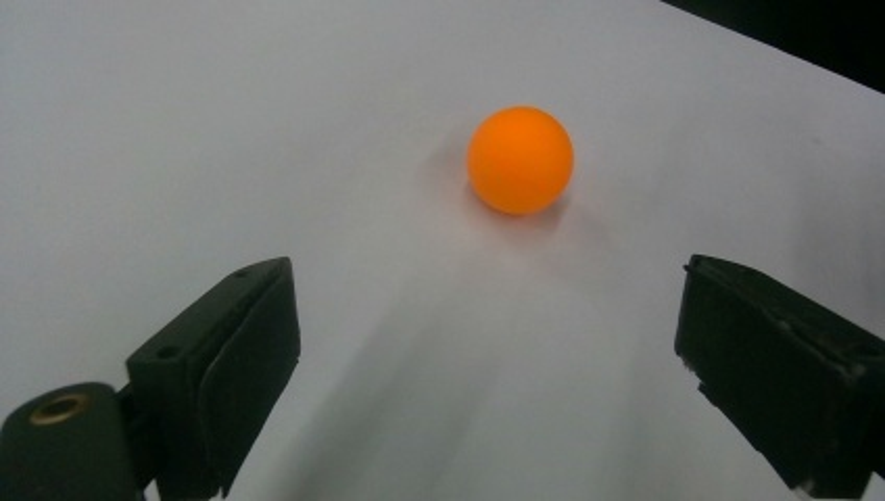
- estimated width of the ball at [520, 159]: 3.8 cm
- depth at the ball at [520, 159]: 15.5 cm
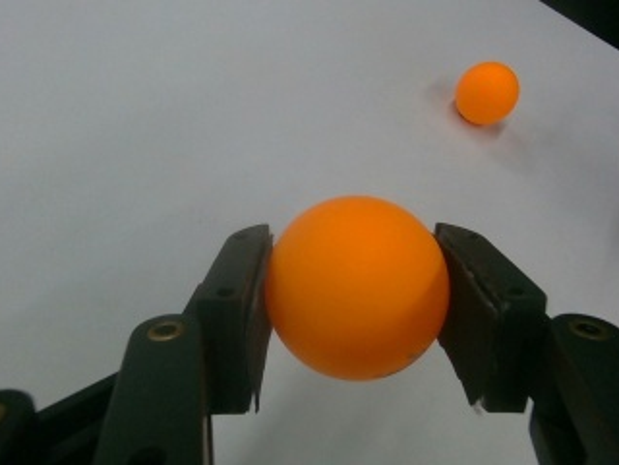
- estimated width of the small ball at [486, 93]: 4.0 cm
- depth at the small ball at [486, 93]: 26.4 cm
